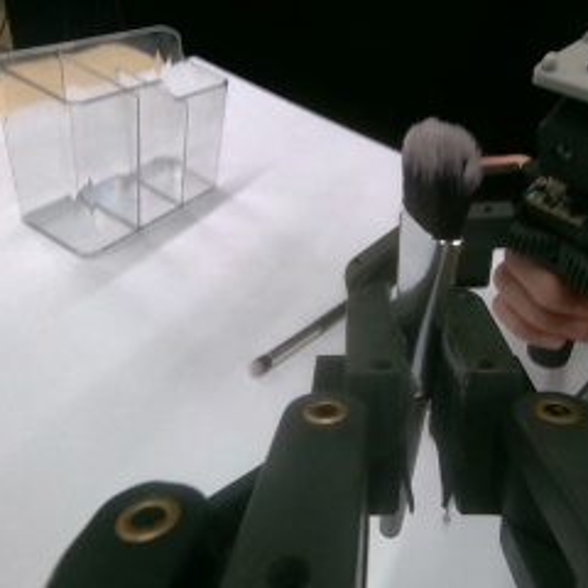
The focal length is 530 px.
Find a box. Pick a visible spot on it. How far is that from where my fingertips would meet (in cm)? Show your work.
Where the fingertips would meet: pixel (406, 330), depth ≈ 11.4 cm
Box: pixel (113, 106), depth ≈ 28.1 cm
Ahead = object depth − fingertip depth = 28.1 − 11.4 = 16.7 cm
Right of the fingertips ≈ -14.1 cm
Down from the fingertips ≈ -10.8 cm
Distance = √(ahead² + right² + down²) = √(16.7² + (-14.1)² + (-10.8)²) = 24.4 cm
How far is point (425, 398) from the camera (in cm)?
9.2
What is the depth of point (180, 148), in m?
0.348
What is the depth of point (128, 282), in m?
0.317
